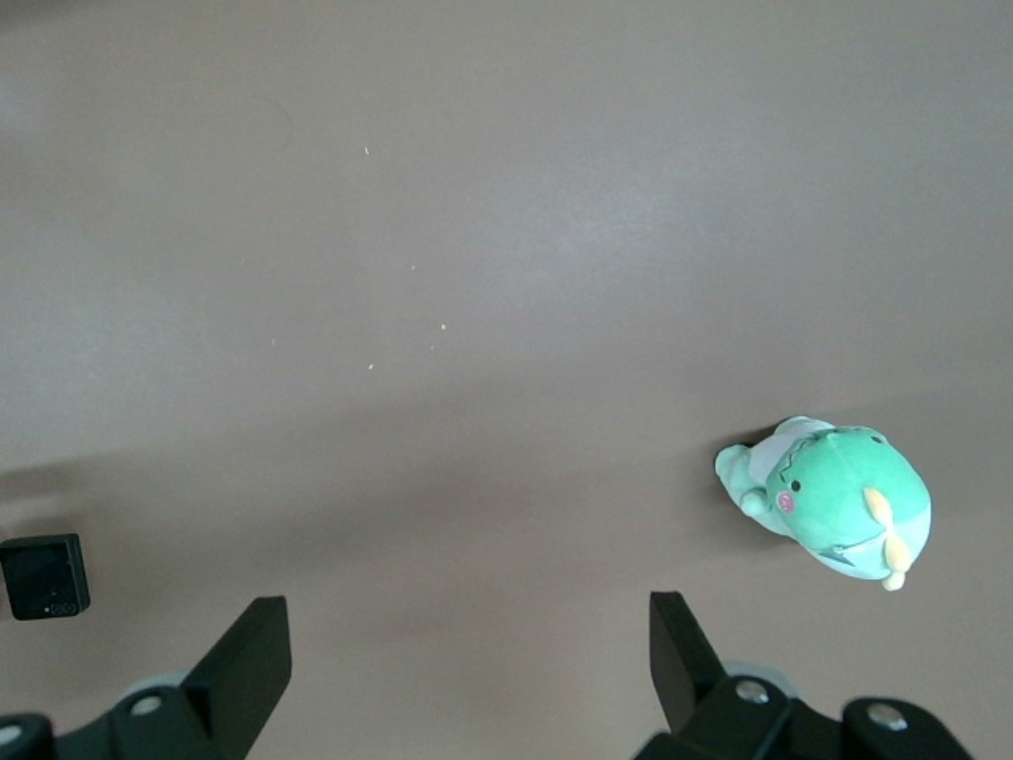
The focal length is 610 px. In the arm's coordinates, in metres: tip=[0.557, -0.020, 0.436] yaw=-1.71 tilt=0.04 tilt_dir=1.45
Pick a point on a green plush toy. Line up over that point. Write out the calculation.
Green plush toy: pixel (834, 499)
Where the gripper would land: (511, 391)
Gap right in the image ≈ 0.230 m
Gap up in the image ≈ -0.055 m
Image right, in the arm's axes = (cos(yaw), sin(yaw)) = (cos(-1.71), sin(-1.71)) = (-0.139, -0.990)
Image up, in the arm's axes = (-sin(yaw), cos(yaw)) = (0.990, -0.139)
Move = gap right * image right + gap up * image up = 0.230 * (-0.139, -0.990) + (-0.055) * (0.990, -0.139) = (-0.086, -0.220) m
Target = tip + move = (0.557, -0.020) + (-0.086, -0.220) = (0.471, -0.240) m
Distance to move = sqrt((-0.086)^2 + (-0.220)^2) = 0.236 m
Already lined up (within 0.02 m)? 0.236 >= 0.02, so no
